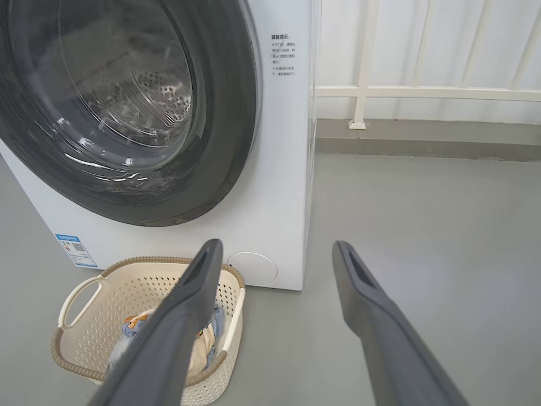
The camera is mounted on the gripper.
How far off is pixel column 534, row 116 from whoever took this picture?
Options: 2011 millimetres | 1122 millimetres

1122 millimetres

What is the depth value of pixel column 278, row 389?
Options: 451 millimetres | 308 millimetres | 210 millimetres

451 millimetres

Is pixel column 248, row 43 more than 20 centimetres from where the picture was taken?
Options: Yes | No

Yes

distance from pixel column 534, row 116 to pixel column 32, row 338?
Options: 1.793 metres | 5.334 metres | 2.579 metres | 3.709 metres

1.793 metres

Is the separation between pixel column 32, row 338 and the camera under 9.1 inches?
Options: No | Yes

No

